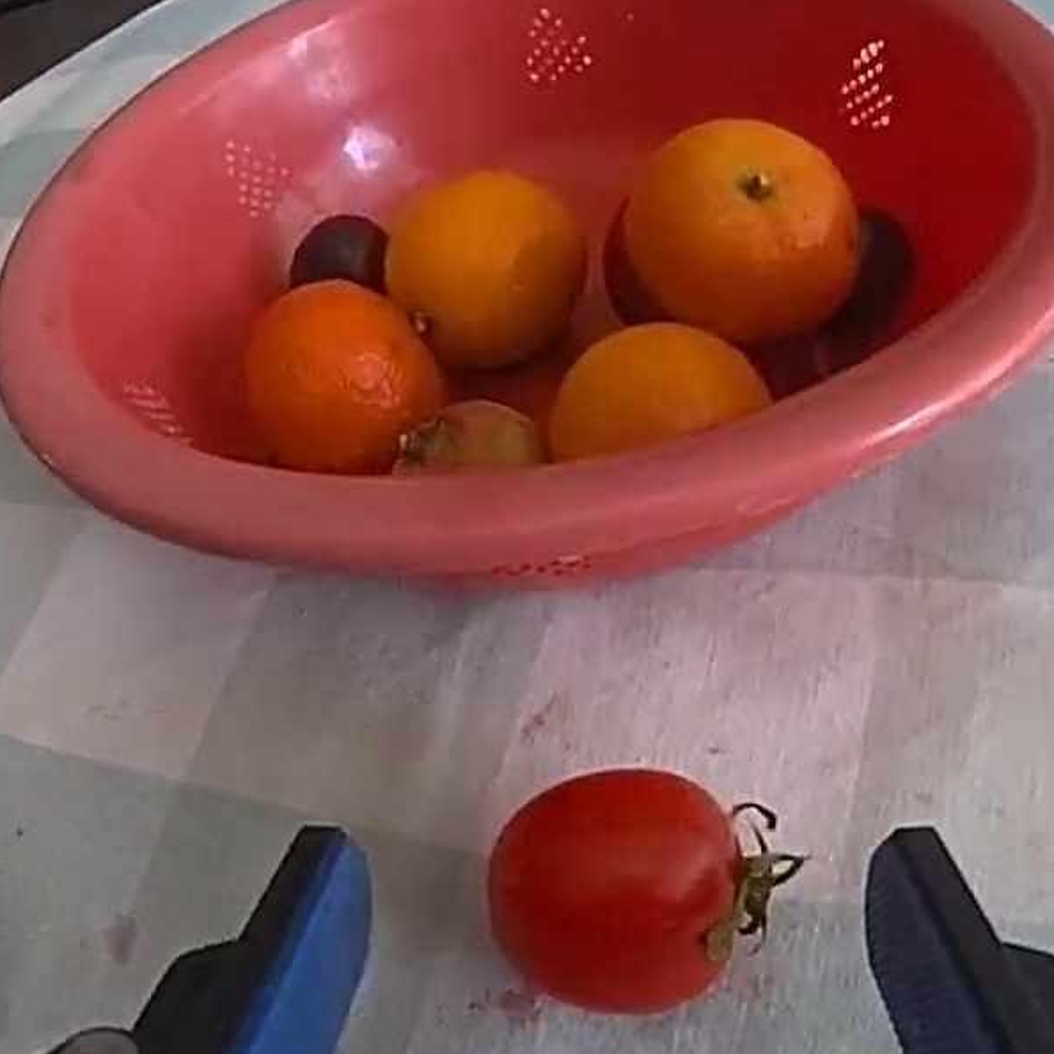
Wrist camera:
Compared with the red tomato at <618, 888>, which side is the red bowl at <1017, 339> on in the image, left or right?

Right.

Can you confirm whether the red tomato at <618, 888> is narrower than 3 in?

Yep.

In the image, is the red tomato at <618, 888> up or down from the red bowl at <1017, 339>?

Down.

